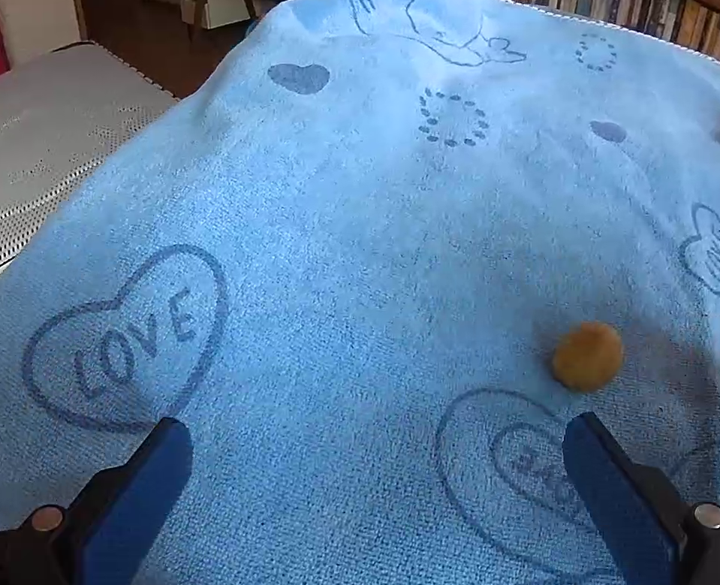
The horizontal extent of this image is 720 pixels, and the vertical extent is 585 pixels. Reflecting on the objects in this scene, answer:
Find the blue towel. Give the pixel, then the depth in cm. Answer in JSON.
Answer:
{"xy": [350, 212], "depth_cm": 20.2}

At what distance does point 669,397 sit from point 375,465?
12.6 centimetres

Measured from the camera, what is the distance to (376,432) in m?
0.149

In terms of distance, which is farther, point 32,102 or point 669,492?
point 32,102

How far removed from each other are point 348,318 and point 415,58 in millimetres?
207

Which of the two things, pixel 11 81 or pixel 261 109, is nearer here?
pixel 261 109

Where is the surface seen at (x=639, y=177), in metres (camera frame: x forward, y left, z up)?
(0.252, -0.179, 0.074)

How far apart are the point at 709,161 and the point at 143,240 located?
38.0 cm

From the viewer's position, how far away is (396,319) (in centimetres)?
17.8

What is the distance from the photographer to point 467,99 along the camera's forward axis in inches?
11.42

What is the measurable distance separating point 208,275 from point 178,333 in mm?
25

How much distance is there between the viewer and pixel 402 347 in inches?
6.75

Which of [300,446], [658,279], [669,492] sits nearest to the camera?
[669,492]

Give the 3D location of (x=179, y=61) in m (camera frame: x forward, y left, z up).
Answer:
(2.273, 1.046, 1.320)

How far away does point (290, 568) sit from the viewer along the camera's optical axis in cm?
11.7

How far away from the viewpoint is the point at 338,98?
230 mm

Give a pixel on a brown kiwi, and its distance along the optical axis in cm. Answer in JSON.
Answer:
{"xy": [587, 354], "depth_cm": 15.4}

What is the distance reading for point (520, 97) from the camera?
309 millimetres

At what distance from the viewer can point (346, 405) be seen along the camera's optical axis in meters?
0.154
